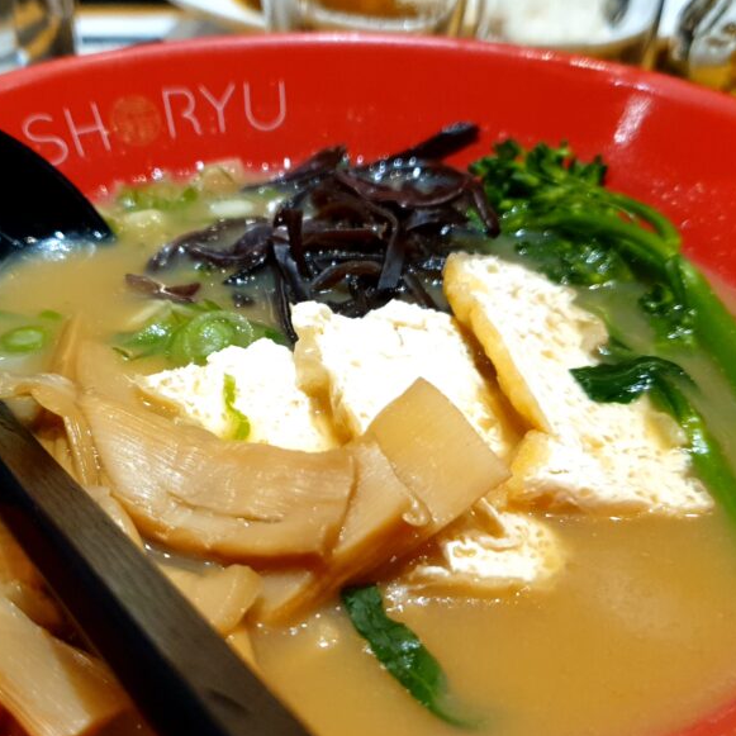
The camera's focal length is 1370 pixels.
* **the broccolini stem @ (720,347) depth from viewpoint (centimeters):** 26
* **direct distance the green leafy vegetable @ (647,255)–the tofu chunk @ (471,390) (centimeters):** 6
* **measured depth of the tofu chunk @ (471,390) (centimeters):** 25
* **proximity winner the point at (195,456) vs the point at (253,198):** point at (195,456)
